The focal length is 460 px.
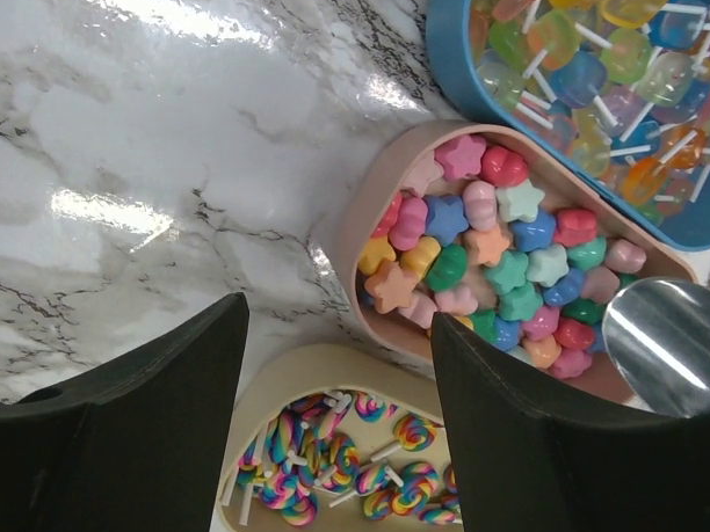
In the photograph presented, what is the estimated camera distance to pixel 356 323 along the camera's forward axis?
9.38 inches

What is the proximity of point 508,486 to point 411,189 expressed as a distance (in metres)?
0.137

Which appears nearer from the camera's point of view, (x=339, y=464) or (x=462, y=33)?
(x=462, y=33)

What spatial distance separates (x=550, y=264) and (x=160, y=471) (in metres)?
0.202

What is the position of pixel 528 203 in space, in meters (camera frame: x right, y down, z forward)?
(0.081, -0.029, 0.212)

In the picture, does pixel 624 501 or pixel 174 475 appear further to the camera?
pixel 174 475

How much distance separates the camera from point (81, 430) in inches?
2.40

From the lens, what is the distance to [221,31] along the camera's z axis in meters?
0.173

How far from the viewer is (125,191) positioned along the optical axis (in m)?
0.186

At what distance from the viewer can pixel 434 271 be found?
214 millimetres

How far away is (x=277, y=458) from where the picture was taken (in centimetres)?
20.8

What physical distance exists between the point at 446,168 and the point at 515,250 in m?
0.064

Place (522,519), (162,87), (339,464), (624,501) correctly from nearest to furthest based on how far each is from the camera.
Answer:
(624,501) < (522,519) < (162,87) < (339,464)

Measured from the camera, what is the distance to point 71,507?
0.197 feet

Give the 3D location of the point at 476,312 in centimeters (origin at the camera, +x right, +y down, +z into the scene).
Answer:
(6.3, 2.4, 23.5)

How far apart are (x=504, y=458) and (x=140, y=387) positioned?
6.6 centimetres

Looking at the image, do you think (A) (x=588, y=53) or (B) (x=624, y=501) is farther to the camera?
(A) (x=588, y=53)

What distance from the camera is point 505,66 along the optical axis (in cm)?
18.4

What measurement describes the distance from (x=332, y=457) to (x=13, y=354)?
0.523 ft

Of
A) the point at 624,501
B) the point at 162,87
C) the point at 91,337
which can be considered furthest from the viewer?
the point at 91,337

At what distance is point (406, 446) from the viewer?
26.4 centimetres

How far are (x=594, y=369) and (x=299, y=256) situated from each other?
19.0cm

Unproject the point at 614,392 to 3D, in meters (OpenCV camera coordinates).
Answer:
(0.146, 0.071, 0.255)
